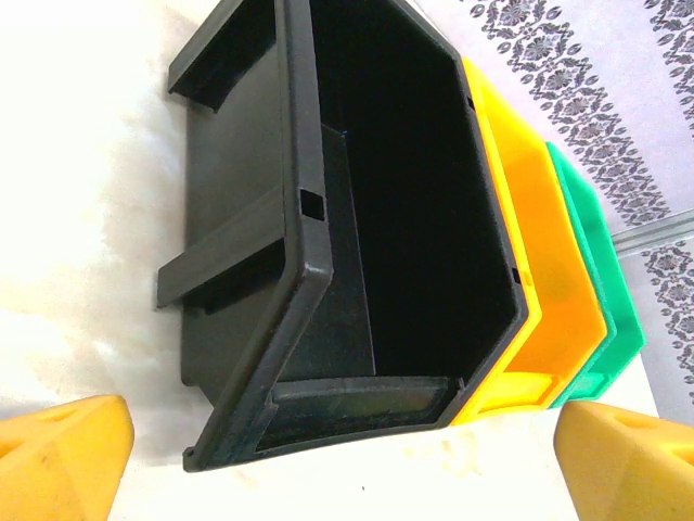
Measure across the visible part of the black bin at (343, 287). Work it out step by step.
True size ≈ 12.9 cm
Edges: (186, 239), (492, 190)
Size in pixels = √((492 − 186)² + (239 − 190)²) = 310 px
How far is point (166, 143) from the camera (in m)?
0.17
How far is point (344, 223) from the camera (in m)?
0.23
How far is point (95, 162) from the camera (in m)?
0.15
